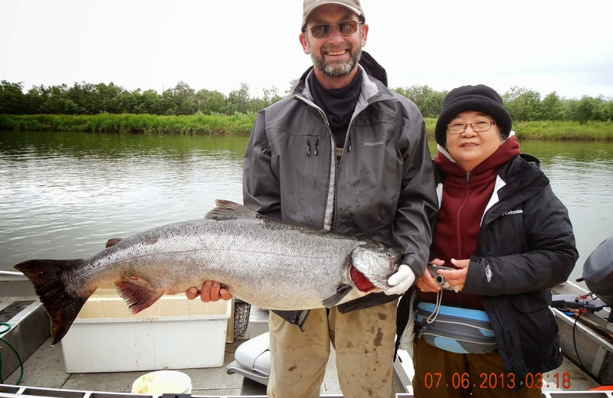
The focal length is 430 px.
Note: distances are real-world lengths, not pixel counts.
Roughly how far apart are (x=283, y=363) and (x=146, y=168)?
22079 millimetres

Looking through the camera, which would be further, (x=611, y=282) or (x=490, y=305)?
(x=611, y=282)

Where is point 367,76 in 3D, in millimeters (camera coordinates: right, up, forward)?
(371, 745, 2602)

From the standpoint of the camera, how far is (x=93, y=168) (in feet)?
71.1

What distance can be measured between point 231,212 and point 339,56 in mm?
1110

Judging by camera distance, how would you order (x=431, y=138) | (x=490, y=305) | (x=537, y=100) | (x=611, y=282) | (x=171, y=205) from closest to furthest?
(x=490, y=305), (x=611, y=282), (x=171, y=205), (x=431, y=138), (x=537, y=100)

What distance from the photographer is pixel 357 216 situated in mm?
2426

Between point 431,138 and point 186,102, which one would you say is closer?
point 431,138

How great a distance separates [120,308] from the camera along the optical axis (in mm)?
4617

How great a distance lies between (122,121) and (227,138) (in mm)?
13990

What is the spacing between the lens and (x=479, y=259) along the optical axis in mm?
2266

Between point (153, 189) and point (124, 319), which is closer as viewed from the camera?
point (124, 319)

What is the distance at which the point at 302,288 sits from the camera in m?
2.37

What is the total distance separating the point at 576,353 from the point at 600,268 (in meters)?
1.60

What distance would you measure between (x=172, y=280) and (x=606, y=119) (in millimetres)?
52367

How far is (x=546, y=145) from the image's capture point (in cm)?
3453

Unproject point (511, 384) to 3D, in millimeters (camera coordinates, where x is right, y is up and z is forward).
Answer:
(1112, -1008, 2316)

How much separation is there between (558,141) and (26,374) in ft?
136

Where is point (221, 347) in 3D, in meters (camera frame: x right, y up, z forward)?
(-0.85, -1.49, 4.29)

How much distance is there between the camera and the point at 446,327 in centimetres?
238

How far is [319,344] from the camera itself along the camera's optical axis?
2.59 meters

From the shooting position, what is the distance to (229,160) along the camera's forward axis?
25125mm

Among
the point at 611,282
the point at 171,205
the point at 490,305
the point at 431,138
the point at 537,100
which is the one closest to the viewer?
the point at 490,305
